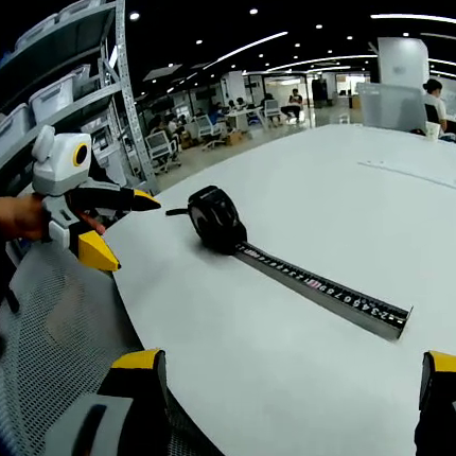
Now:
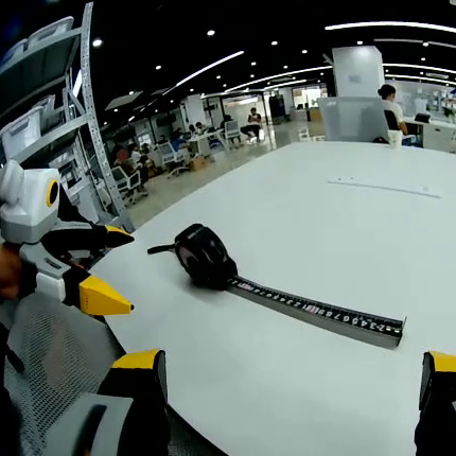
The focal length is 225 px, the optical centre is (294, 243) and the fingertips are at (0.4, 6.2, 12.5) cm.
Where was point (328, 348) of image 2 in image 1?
[323, 328]
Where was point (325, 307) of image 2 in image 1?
[327, 283]
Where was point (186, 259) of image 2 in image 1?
[197, 220]
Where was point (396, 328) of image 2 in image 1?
[399, 319]
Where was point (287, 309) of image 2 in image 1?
[290, 281]
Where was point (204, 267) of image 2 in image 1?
[213, 229]
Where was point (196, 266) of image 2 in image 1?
[205, 227]
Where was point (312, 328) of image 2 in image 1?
[312, 304]
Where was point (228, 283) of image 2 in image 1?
[236, 249]
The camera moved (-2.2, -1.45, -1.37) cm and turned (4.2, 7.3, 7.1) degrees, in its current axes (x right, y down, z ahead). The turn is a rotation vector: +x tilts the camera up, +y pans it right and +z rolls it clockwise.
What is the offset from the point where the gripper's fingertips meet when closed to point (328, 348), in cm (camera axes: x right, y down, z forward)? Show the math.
In image 1: (323, 328)
Lens distortion: large, but it has little effect on this depth
Corrected for the turn = (323, 328) rotated by (-4.2, -7.3, -7.1) degrees = (306, 344)
Disparity in x = 306 - 328 = -22 px
Pixels from centre = 306 - 294 = 12 px
Depth = (focal length · move right - pixels from centre · move ahead) / disparity = (225 · (-2.2) - 12 · (-1.37)) / (-22) = (-495 - (-16.44)) / (-22) = -478.56 / (-22) = 21.8 cm
Right of the camera ≈ 3.6 cm
Down from the camera ≈ 11.1 cm
Offset = (right, down, depth) - fingertips = (3.6, 11.1, 21.8) - (0.4, 6.2, 12.5) = (3.2, 4.9, 9.3) cm
If I closed now, would that point be between the fingertips? no
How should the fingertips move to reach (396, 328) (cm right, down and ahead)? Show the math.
In image 1: (399, 319)
Lens distortion: large, but it has little effect on this depth
Corrected for the turn = (399, 319) rotated by (-4.2, -7.3, -7.1) degrees = (377, 322)
Disparity in x = 377 - 396 = -19 px
Pixels from centre = 377 - 294 = 83 px
Depth = (focal length · move right - pixels from centre · move ahead) / disparity = (225 · (-2.2) - 83 · (-1.37)) / (-19) = (-495 - (-113.71)) / (-19) = -381.29 / (-19) = 20.1 cm
Right of the camera ≈ 10.4 cm
Down from the camera ≈ 8.7 cm
Offset = (right, down, depth) - fingertips = (10.4, 8.7, 20.1) - (0.4, 6.2, 12.5) = (10.0, 2.5, 7.6) cm
If I closed now, would that point be between the fingertips? no
